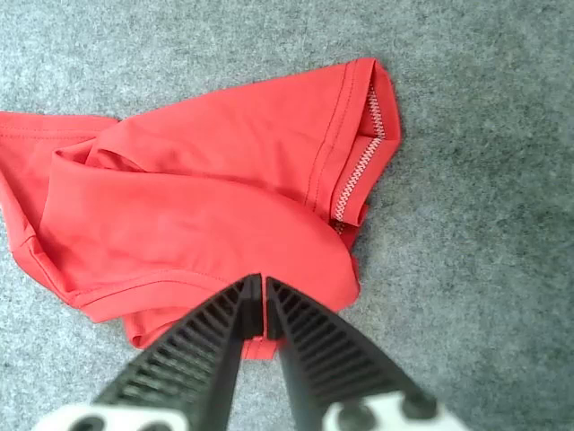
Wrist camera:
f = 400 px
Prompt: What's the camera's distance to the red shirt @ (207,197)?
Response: 244 mm.

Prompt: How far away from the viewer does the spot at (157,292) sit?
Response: 259 mm.

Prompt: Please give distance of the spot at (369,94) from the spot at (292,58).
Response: 56 mm.

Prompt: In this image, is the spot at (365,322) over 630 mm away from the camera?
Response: No.

